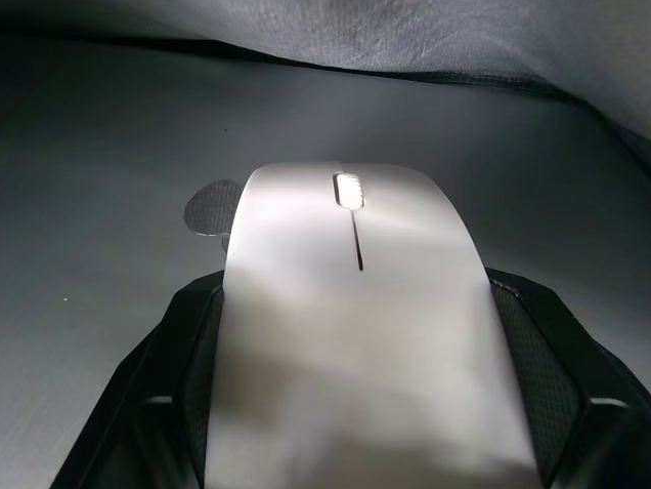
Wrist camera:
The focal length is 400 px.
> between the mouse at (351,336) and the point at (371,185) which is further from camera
point at (371,185)
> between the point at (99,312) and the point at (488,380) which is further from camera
point at (99,312)
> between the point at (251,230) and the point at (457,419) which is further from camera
point at (251,230)
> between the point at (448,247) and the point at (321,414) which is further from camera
point at (448,247)
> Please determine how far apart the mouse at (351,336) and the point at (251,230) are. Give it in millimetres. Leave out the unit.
33
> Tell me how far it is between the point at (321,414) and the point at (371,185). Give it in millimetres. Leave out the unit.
57
